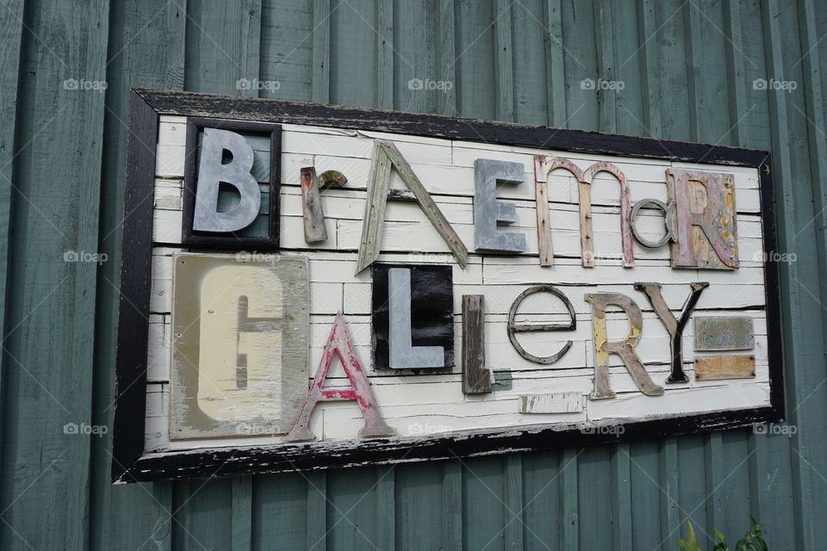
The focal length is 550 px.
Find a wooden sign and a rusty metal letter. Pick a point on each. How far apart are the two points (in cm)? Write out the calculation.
Wooden sign: pixel (427, 287), depth ~ 159.6 cm
Rusty metal letter: pixel (350, 393), depth ~ 151.2 cm
Gap in the image plane ~ 36.0 cm
Depth gap = 159.6 - 151.2 = 8.4 cm
Distance = sqrt(gap in the image plane**2 + depth gap**2) = sqrt(36.0**2 + 8.4**2) = 37.0 cm
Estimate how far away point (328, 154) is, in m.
1.56
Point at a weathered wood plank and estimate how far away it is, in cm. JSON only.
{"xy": [724, 368], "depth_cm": 188.5}
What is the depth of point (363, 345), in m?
1.55
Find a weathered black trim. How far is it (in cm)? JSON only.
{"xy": [386, 446], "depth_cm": 152.9}
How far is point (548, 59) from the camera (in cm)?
185.6
